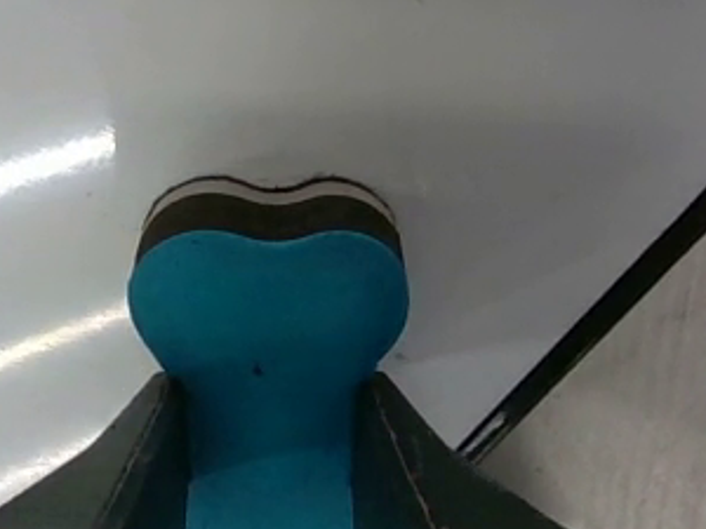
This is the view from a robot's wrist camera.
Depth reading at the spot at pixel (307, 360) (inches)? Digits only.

5.2

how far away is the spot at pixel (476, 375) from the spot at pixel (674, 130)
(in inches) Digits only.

2.1

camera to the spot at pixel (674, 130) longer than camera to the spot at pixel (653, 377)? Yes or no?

no

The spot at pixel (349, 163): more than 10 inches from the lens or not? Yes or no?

no

